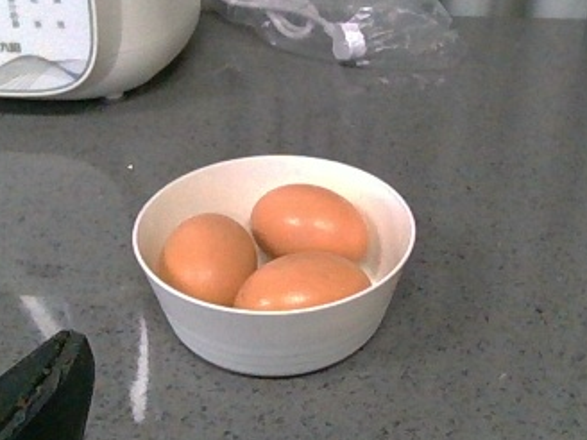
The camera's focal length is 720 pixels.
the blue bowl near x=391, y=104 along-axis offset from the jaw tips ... no blue bowl in view
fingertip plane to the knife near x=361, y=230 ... not visible
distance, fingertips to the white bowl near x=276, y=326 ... 16.6 cm
